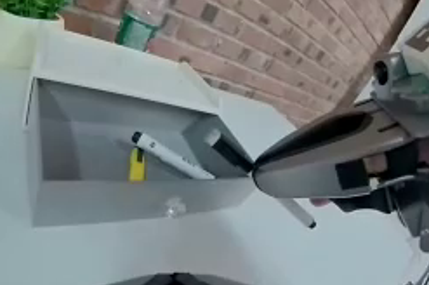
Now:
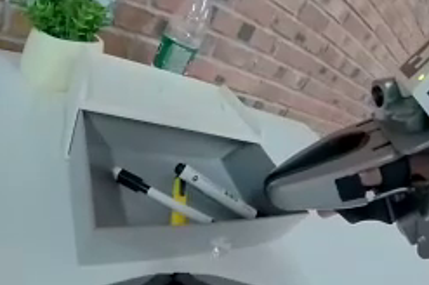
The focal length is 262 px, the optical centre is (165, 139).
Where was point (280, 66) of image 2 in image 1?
[244, 48]
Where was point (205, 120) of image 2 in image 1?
[162, 91]
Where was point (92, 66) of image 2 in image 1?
[50, 38]
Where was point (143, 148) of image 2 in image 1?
[102, 120]
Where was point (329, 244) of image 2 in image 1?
[291, 212]
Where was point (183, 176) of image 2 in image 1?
[140, 144]
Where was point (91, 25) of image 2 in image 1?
[51, 3]
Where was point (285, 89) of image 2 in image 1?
[250, 71]
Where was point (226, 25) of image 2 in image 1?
[189, 5]
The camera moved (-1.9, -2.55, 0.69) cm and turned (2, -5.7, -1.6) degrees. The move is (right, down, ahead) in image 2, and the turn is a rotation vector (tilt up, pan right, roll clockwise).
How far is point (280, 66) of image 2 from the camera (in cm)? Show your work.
In image 1: (244, 48)
Lens distortion: too large to triangulate
Estimated depth ≈ 67.7 cm
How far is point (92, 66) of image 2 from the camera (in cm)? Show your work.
In image 1: (50, 38)
Lens distortion: too large to triangulate
Estimated depth ≈ 30.4 cm
